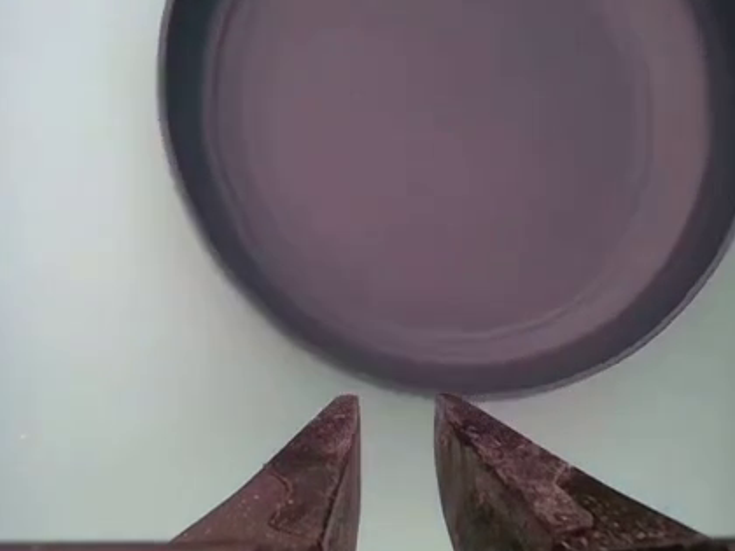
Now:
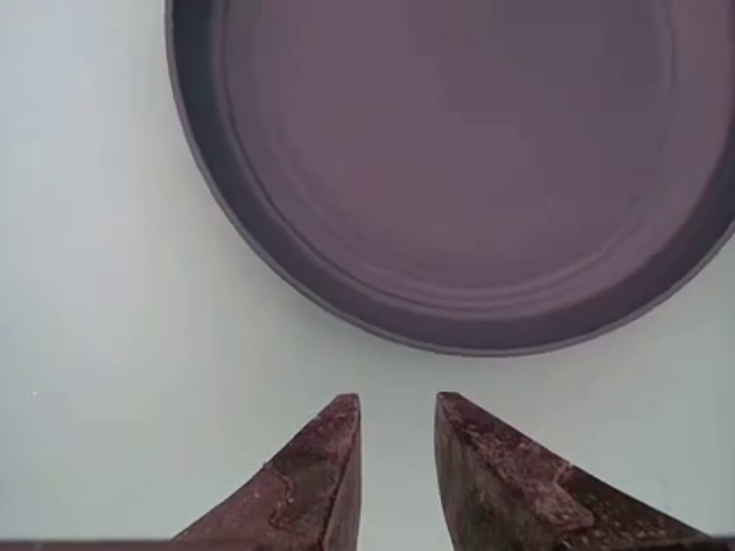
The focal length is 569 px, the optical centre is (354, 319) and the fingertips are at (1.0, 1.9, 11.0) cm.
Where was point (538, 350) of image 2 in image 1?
[515, 395]
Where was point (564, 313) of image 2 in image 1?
[540, 360]
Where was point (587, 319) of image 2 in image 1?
[563, 365]
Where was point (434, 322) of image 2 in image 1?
[413, 365]
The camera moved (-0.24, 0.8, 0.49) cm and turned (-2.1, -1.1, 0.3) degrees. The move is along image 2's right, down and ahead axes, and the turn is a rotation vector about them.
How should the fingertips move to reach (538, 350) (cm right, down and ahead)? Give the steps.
Same point in image 1: (515, 395)
Lens distortion: small
Corrected for the turn = (515, 395) rotated by (2.1, 1.1, -0.3) degrees = (527, 373)
Disparity in y = 373 - 350 = 23 px
Pixels from centre = 373 - 319 = 54 px
Depth = (focal length × move down - pixels from centre × move ahead) / disparity = (569 × 0.8 - 54 × 0.49) / 23 = (455.2 - 26.46) / 23 = 428.74 / 23 = 18.6 cm
Right of the camera = (x - centre x) × depth / focal length = (538 - 354) × 18.6 / 569 = 6.0 cm
Down from the camera = (y - centre y) × depth / focal length = (350 - 319) × 18.6 / 569 = 1.0 cm
Offset = (right, down, depth) - fingertips = (6.0, 1.0, 18.6) - (1.0, 1.9, 11.0) = (5.0, -0.9, 7.6) cm
Would the fingertips close on that exact spot? no
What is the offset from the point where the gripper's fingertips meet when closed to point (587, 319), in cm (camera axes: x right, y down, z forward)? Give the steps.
Same point in image 1: (563, 365)
Lens distortion: small
Corrected for the turn = (563, 365) rotated by (2.1, 1.1, -0.3) degrees = (575, 343)
Disparity in y = 343 - 319 = 24 px
Pixels from centre = 343 - 319 = 24 px
Depth = (focal length × move down - pixels from centre × move ahead) / disparity = (569 × 0.8 - 24 × 0.49) / 24 = (455.2 - 11.76) / 24 = 443.44 / 24 = 18.5 cm
Right of the camera = (x - centre x) × depth / focal length = (587 - 354) × 18.5 / 569 = 7.6 cm
Down from the camera = (y - centre y) × depth / focal length = (319 - 319) × 18.5 / 569 = 0.0 cm
Offset = (right, down, depth) - fingertips = (7.6, 0.0, 18.5) - (1.0, 1.9, 11.0) = (6.6, -1.9, 7.5) cm
Would the fingertips close on that exact spot? no
